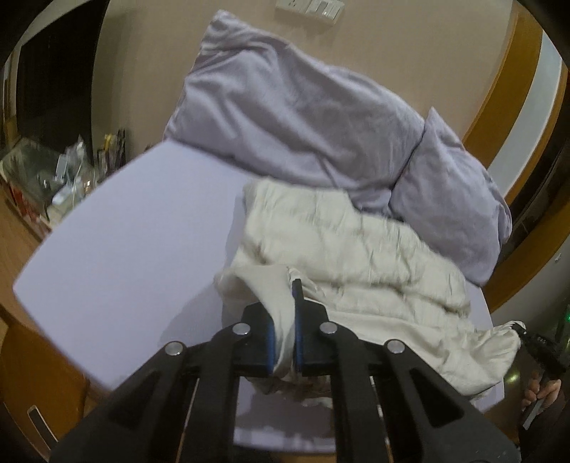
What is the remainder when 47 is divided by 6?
The remainder when 47 is divided by 6 is 5.
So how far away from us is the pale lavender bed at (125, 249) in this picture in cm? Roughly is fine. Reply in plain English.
Along the camera's viewing axis, the pale lavender bed at (125, 249) is 25 centimeters out.
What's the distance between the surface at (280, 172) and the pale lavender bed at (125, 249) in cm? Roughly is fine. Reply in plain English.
The pale lavender bed at (125, 249) lies at a distance from the surface at (280, 172) of about 36 centimeters.
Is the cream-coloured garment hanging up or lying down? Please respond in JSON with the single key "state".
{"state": "lying down"}
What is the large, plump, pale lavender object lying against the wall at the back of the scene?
A pillow
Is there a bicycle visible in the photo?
No, there is no bicycle visible in the photo.
